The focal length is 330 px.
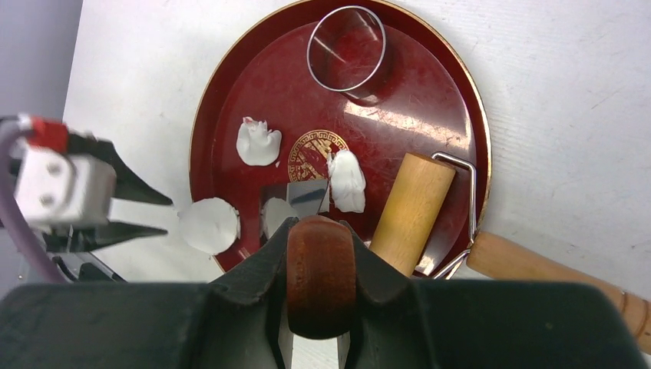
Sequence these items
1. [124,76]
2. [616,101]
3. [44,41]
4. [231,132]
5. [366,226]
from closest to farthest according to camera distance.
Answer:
[616,101]
[366,226]
[231,132]
[124,76]
[44,41]

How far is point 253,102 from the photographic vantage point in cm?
35.7

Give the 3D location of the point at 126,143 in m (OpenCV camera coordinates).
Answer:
(-0.276, -0.057, 0.464)

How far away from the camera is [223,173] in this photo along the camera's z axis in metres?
0.379

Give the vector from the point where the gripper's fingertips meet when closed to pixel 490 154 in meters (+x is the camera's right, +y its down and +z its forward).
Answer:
(0.122, -0.039, 0.087)

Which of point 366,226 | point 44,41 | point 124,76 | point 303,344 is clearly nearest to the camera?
point 366,226

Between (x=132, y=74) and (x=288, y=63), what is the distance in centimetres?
25.7

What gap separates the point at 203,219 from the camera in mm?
354

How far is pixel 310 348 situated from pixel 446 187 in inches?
8.57

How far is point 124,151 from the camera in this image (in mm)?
466

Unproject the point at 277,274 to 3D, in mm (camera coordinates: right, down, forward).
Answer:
(-11, 23, 84)

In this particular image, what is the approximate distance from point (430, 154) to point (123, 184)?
274 millimetres

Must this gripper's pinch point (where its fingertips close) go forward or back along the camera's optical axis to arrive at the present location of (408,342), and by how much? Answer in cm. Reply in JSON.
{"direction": "back", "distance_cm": 11.4}

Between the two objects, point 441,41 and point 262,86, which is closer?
point 441,41

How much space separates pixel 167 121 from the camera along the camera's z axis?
424 millimetres

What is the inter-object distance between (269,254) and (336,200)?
8.38 inches

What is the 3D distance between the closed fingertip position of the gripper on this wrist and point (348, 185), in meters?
0.156

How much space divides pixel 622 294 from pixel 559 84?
0.145 metres

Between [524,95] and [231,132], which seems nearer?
[524,95]

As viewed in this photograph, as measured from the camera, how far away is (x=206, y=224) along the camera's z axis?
0.353 m

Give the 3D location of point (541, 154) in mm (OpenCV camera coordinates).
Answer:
(162, -21, 244)

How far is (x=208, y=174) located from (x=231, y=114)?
0.243ft

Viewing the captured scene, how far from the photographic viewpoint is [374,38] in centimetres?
29.4

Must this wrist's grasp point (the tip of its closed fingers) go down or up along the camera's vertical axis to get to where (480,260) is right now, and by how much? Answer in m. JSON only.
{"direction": "down", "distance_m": 0.034}

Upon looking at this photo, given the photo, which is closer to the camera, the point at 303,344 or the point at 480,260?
the point at 480,260

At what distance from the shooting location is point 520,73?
24.8 centimetres

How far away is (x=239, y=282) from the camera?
7.7 centimetres
